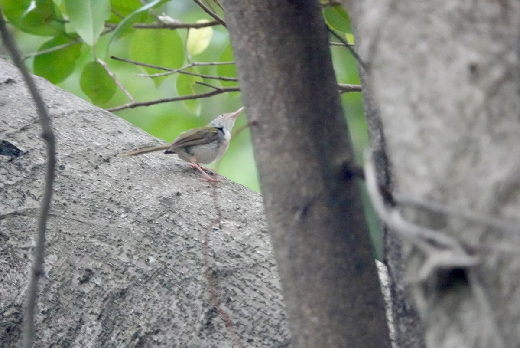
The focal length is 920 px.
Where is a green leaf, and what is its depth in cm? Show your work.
Location: (157, 49)
Edge pixels: (131, 43), (183, 57)
Span in the image = √((183 − 131)² + (57 − 43)²) = 54 px
Physical span ≈ 4.8 cm
Distance = focal length × physical span / span in the image = 920 × 4.8 / 54 = 81.8 cm
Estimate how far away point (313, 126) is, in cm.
50.5
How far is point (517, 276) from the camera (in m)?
0.411
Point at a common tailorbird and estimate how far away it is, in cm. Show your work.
Location: (199, 143)
Edge pixels: (119, 155), (243, 108)
Span in the image = √((243 − 119)² + (155 − 108)²) = 133 px
Physical span ≈ 13.9 cm
Distance = focal length × physical span / span in the image = 920 × 13.9 / 133 = 96.2 cm
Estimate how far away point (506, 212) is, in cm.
41.3
